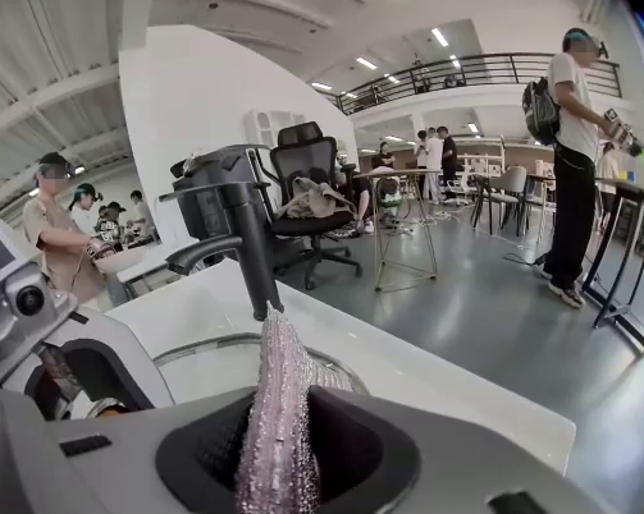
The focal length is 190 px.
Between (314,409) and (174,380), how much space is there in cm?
18.4

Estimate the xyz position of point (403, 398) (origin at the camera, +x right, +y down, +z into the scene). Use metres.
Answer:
(0.067, 0.106, 0.122)

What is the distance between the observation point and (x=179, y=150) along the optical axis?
5.713ft

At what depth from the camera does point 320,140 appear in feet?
4.658

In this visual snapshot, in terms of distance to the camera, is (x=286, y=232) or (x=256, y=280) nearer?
(x=256, y=280)

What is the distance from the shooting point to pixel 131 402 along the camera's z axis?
53 millimetres

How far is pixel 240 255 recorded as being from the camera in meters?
0.217

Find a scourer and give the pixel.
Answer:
(274, 455)

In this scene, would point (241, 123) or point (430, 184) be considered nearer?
point (241, 123)

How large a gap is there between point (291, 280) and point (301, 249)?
0.407 metres

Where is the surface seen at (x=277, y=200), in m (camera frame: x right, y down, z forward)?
(-0.337, -0.447, 1.457)

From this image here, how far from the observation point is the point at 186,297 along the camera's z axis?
13.71 inches

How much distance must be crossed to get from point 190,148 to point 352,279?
230.0 cm

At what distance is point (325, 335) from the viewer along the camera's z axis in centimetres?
20.1

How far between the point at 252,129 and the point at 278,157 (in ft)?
4.709

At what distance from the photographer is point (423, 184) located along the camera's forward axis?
3.888 metres

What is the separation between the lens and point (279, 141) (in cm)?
143.5

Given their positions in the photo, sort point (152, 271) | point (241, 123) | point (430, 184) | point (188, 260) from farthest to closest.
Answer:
point (430, 184) > point (241, 123) > point (152, 271) > point (188, 260)
